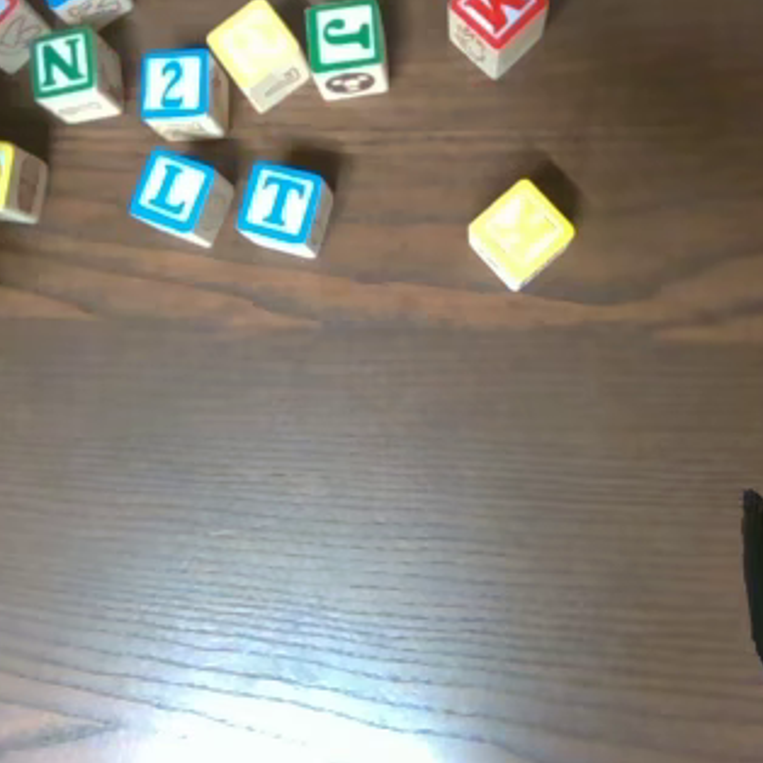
The yellow block at (521, 232) is at a depth of 0.304 metres.
The yellow block at (521, 232) has a width of 0.032 metres.
